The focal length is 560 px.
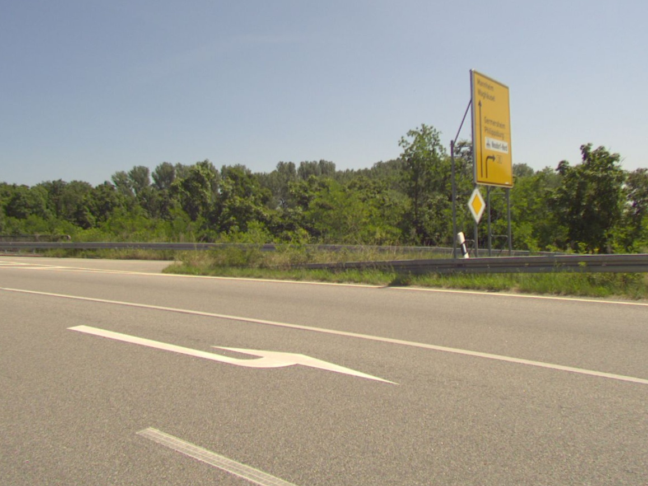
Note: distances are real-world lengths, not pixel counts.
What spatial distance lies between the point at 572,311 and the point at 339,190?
727 inches

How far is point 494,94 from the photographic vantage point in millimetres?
12760

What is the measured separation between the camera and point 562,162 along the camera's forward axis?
76.4ft

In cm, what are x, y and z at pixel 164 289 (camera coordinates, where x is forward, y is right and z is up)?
(1179, -340, -95)

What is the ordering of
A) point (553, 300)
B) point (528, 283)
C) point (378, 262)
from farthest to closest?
point (378, 262) > point (528, 283) > point (553, 300)

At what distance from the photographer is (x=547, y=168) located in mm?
22617

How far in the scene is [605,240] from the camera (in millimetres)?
22675

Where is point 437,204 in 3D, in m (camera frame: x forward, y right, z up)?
(26.24, 5.27, 1.78)

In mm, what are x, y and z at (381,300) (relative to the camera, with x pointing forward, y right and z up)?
(9525, 956, -941)

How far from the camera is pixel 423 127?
26.3 meters

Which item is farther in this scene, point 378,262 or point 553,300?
point 378,262

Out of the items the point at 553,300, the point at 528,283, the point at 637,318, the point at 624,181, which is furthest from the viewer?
the point at 624,181

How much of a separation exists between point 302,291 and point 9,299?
5679mm

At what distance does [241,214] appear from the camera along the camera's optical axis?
35436 millimetres

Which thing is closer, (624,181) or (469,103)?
(469,103)

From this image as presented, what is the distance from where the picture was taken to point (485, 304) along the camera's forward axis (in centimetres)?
897

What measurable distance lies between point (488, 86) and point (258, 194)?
81.0 ft

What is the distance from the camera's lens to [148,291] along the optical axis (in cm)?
1135

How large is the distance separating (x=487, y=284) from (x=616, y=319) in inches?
124

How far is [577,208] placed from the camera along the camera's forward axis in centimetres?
2211

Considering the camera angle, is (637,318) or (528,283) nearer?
(637,318)

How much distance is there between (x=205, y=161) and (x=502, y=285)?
87.1 feet

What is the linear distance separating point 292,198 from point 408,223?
6.36 m
